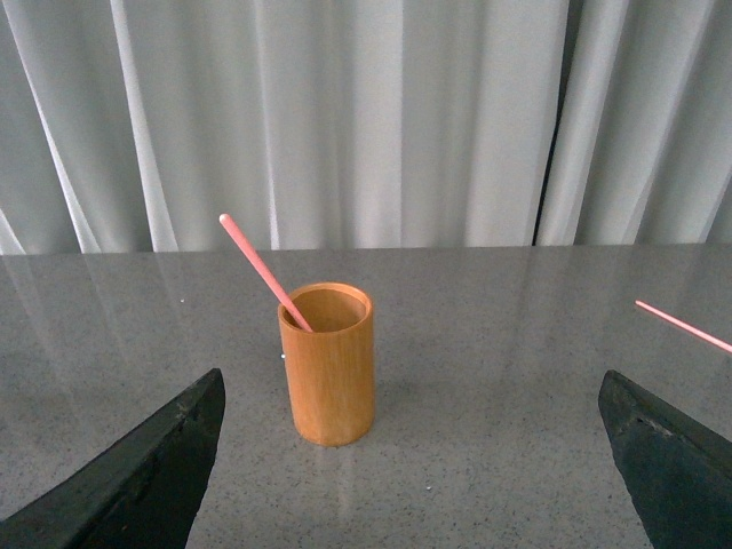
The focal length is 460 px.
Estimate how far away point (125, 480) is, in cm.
6.5
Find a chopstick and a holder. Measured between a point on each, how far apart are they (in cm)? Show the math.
Chopstick: at (262, 269), depth ≈ 35.6 cm
Holder: at (331, 372), depth ≈ 36.1 cm
Gap across the image ≈ 9.7 cm
Depth gap = 36.1 − 35.6 = 0.5 cm
Straight-line distance = √(gap across the image² + depth gap²) = √(9.7² + 0.5²) = 9.7 cm
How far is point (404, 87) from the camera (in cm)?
63.5
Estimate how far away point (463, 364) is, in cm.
51.2
